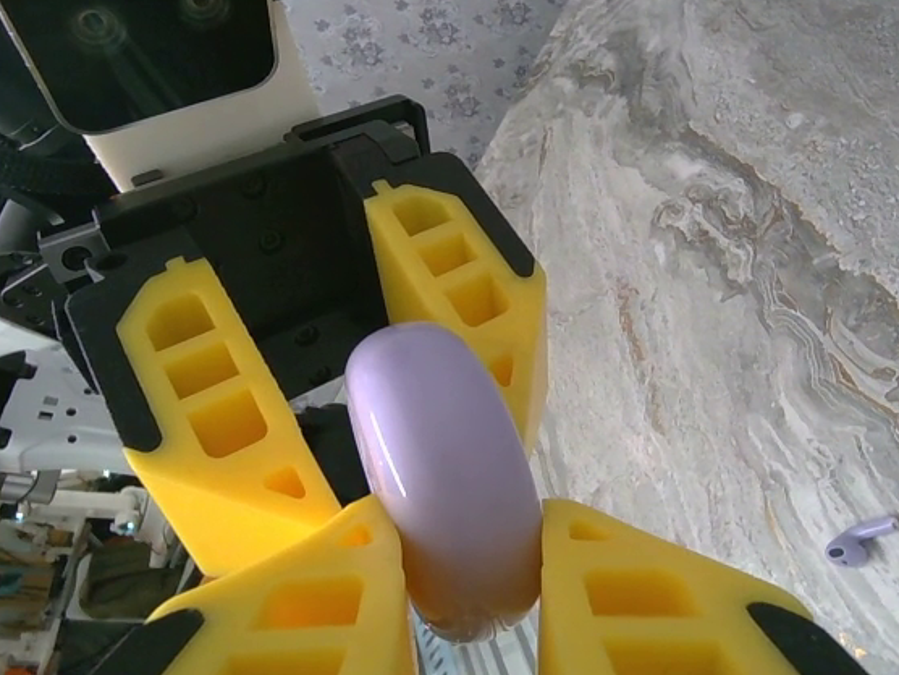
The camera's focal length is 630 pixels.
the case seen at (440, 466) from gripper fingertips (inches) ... 0.9
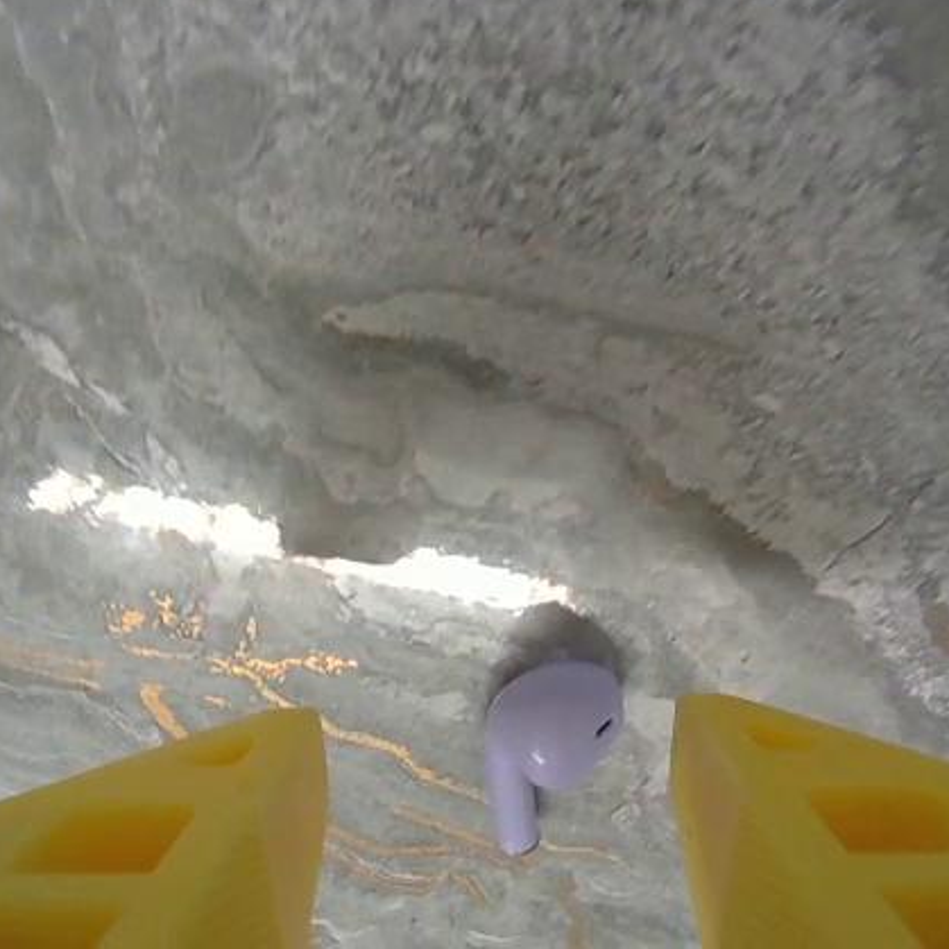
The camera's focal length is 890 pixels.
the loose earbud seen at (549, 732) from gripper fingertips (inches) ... 0.8
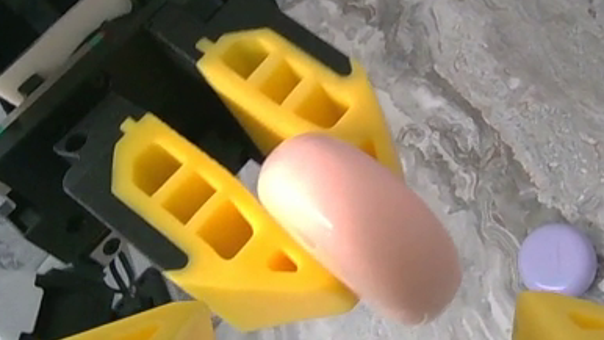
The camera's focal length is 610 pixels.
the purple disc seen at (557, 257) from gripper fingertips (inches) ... 12.6
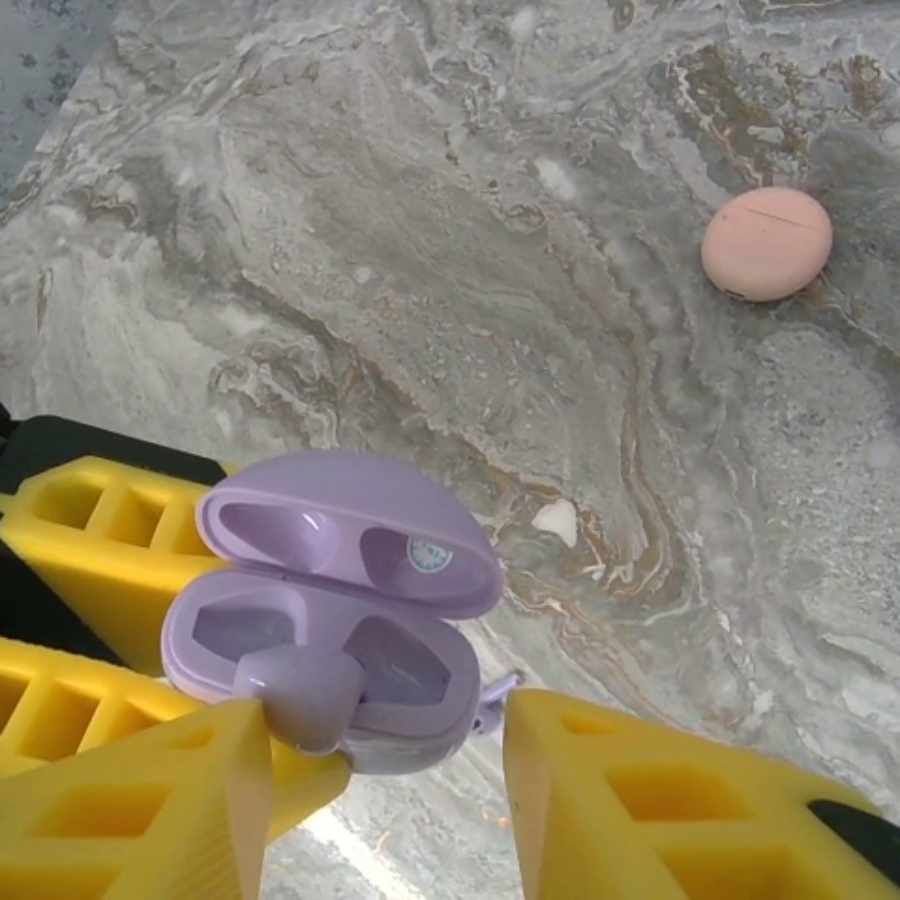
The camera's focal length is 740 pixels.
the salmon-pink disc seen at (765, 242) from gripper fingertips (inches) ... 11.3
